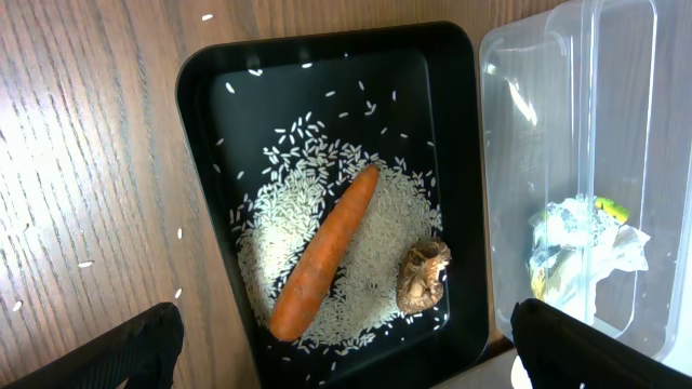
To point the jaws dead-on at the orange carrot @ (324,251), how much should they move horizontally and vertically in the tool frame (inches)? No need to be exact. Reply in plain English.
In the end effector's frame, pointing the fingers straight at the orange carrot @ (324,251) calls for a shift of 1 inch left and 3 inches down.
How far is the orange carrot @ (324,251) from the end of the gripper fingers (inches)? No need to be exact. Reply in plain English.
The orange carrot @ (324,251) is located 6 inches from the end effector's fingertips.
